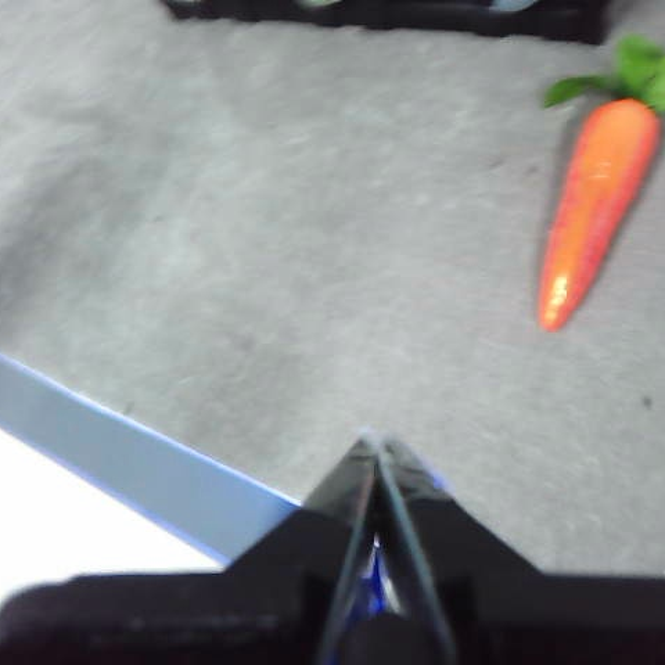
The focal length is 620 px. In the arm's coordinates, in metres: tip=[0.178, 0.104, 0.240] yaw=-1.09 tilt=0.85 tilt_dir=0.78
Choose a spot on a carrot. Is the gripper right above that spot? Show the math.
Carrot: pixel (618, 139)
Spot straight below the gripper: (508, 552)
Gap right in the picture ≈ 0.085 m
Gap up in the picture ≈ 0.216 m
Picture right, in the arm's axes = (cos(yaw), sin(yaw)) = (cos(-1.09), sin(-1.09)) = (0.462, -0.887)
Picture up, in the arm's axes = (-sin(yaw), cos(yaw)) = (0.887, 0.462)
Move = gap right × picture right + gap up × picture up = 0.085 × (0.462, -0.887) + 0.216 × (0.887, 0.462) = (0.231, 0.024) m
New position = tip + move = (0.178, 0.104) + (0.231, 0.024) = (0.409, 0.128) m
Length of the move = √(0.231² + 0.024²) = 0.232 m
Lined up (within 0.02 m)? 0.232 ≥ 0.02, so no
